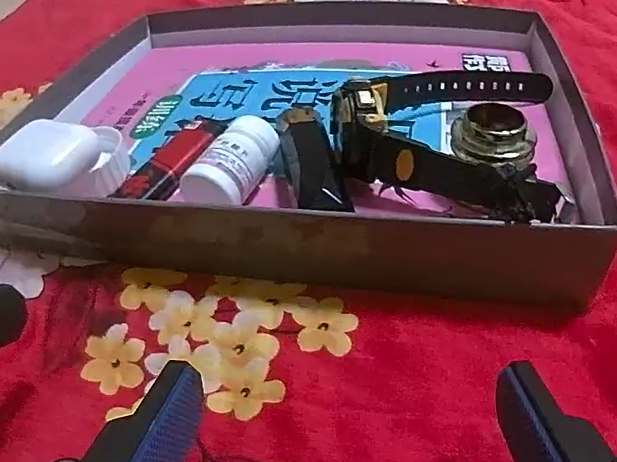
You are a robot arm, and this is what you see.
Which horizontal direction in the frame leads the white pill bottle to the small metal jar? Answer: right
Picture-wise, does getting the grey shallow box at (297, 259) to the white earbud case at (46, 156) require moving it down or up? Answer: up
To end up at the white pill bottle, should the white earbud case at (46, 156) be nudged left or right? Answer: right
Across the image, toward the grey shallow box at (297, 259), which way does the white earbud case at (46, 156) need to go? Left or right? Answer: right
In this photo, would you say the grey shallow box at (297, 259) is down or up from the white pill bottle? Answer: down
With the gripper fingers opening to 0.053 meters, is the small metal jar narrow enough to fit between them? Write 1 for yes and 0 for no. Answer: 1
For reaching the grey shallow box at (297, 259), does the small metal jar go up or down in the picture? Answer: down
